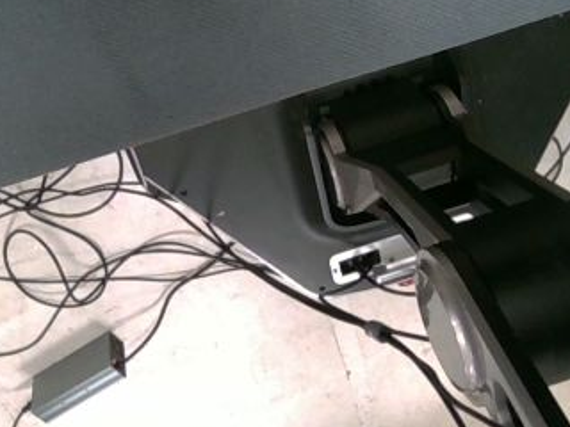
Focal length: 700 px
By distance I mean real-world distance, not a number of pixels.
line length the spot at pixel 310,157 to the spot at pixel 84,356: 30 inches
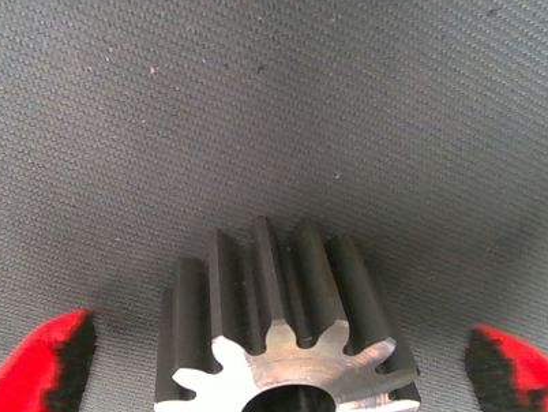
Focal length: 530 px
line length the spot at pixel 232,23 to the spot at pixel 205,339: 2 inches
